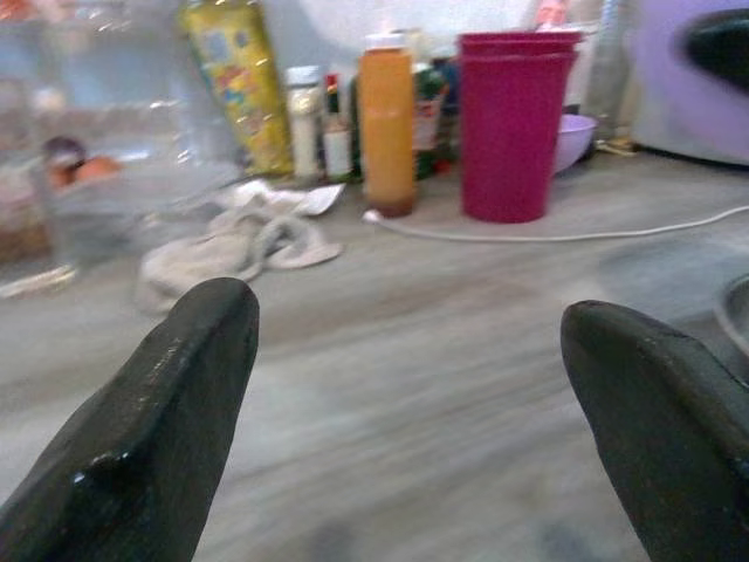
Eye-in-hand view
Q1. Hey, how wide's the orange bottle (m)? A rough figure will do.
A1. about 0.05m

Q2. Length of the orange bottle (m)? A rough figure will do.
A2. about 0.16m

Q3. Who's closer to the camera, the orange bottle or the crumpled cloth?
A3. the crumpled cloth

